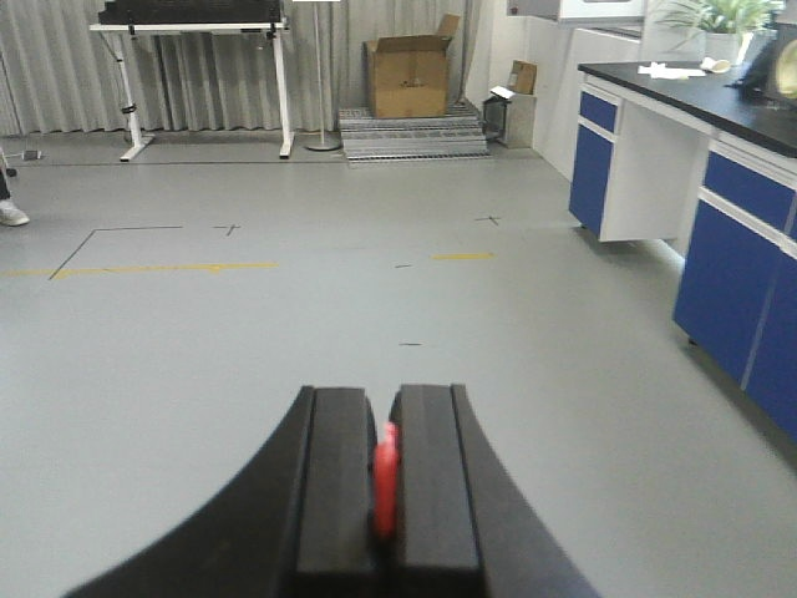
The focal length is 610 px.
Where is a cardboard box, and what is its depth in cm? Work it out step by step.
Location: (407, 67)
Edges: (412, 36), (415, 116)
Apparent span = sqrt((415 - 412)**2 + (116 - 36)**2) = 80 px
Actual span ~ 51.0 cm
Depth = focal length * actual span / apparent span = 610 * 51.0 / 80 = 388.9 cm
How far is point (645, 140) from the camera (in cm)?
235.5
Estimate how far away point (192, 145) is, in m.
4.370
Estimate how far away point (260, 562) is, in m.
0.069
